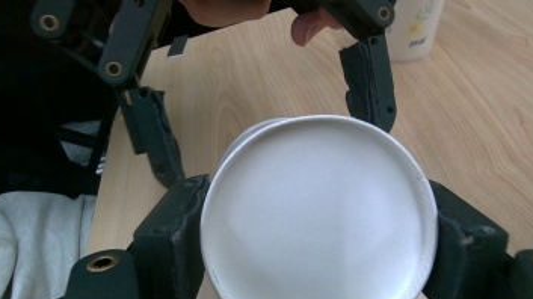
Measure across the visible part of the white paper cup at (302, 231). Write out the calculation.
Actual span ~ 5.8 cm
Edge pixels: (201, 231), (435, 231)
Span in pixels = 435 - 201 = 234 px
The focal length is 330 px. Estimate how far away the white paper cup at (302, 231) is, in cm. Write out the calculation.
Depth = focal length * actual span / span in pixels = 330 * 5.8 / 234 = 8.2 cm
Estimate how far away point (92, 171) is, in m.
0.387
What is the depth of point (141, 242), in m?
0.071
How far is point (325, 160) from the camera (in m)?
0.083
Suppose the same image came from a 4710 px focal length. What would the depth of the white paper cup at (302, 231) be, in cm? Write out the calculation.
Depth = focal length * actual span / span in pixels = 4710 * 5.8 / 234 = 116.7 cm
